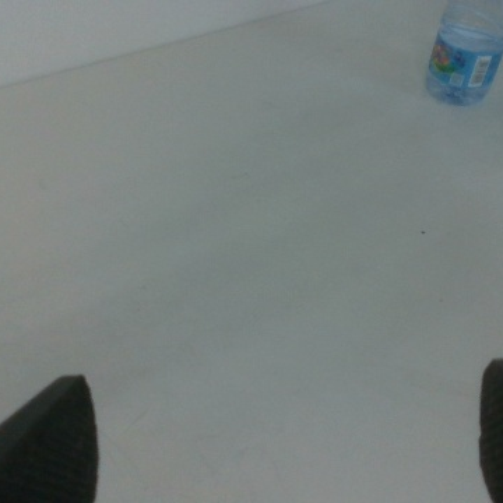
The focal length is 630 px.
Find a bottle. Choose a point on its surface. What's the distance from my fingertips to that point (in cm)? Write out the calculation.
Where the fingertips would meet: pixel (294, 416), depth ≈ 11.9 cm
Bottle: pixel (477, 20), depth ≈ 55.1 cm
Forward = object depth − fingertip depth = 55.1 − 11.9 = 43.2 cm
Right of the fingertips ≈ 17.2 cm
Down from the fingertips ≈ -23.2 cm
Distance = √(forward² + right² + down²) = √(43.2² + 17.2² + (-23.2)²) = 52.0 cm
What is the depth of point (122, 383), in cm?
41.3
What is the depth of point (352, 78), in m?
0.696
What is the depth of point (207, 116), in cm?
63.5
